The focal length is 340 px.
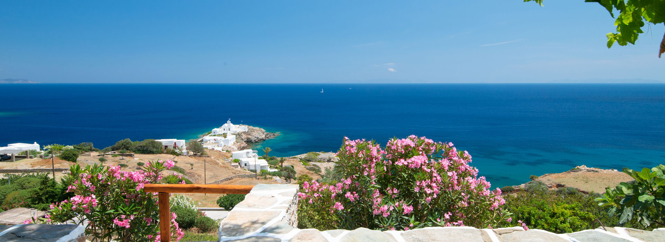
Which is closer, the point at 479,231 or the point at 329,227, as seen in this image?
the point at 479,231

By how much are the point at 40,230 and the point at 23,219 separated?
29.7 ft

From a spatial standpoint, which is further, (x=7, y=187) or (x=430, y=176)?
(x=7, y=187)

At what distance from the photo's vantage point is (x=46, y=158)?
29125 millimetres

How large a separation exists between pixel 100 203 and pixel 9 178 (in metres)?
20.2

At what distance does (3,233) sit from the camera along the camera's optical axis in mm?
2619

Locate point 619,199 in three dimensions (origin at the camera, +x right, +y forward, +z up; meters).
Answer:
(2.89, 3.41, -0.80)

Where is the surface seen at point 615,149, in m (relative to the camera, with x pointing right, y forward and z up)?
(38.42, 45.97, -3.88)

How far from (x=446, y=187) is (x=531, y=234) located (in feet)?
2.95

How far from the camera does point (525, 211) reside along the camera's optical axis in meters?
6.39

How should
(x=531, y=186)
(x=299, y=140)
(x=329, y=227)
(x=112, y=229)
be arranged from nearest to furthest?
(x=112, y=229) < (x=329, y=227) < (x=531, y=186) < (x=299, y=140)

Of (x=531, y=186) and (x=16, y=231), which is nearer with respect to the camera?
(x=16, y=231)

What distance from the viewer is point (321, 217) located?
13.5 ft

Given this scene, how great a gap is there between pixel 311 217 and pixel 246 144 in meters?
51.6

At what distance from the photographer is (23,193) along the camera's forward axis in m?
12.3

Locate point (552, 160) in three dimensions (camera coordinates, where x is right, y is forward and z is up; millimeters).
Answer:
(26527, 40719, -4772)

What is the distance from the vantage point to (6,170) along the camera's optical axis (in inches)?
936

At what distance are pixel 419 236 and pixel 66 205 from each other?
319cm

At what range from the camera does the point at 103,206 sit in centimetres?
321

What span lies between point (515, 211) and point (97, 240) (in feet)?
22.3

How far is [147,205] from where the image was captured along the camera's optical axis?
336cm

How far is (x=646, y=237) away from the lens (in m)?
2.69

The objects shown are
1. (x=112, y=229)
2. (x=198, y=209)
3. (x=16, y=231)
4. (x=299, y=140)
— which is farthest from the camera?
(x=299, y=140)
